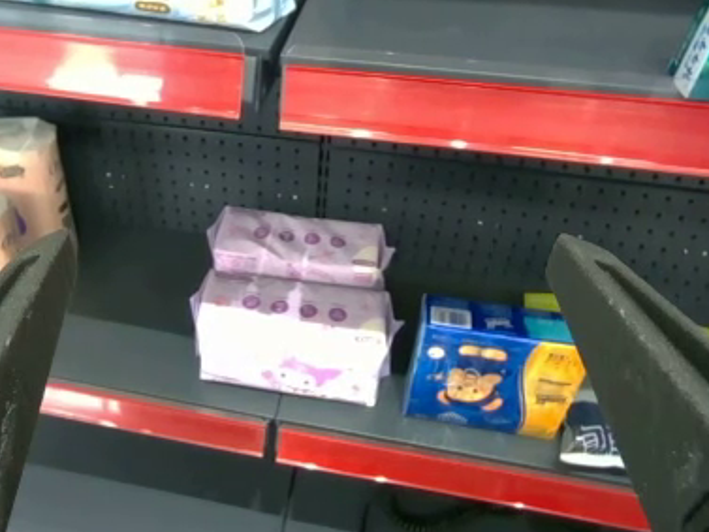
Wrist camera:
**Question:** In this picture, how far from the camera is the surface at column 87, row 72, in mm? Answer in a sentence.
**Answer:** From where the picture was taken, the surface at column 87, row 72 is about 395 millimetres away.

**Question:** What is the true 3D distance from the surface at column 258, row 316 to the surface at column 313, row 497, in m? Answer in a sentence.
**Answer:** Between the surface at column 258, row 316 and the surface at column 313, row 497, the distance is 0.447 metres.

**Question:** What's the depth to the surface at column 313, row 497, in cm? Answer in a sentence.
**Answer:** The distance between the lens and the surface at column 313, row 497 is 95.0 centimetres.

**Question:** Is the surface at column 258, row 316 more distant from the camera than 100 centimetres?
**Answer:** no

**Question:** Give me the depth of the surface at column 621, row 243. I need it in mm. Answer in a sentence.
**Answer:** Looking through the camera, the surface at column 621, row 243 is about 810 millimetres away.

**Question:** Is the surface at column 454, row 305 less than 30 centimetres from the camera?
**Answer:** no

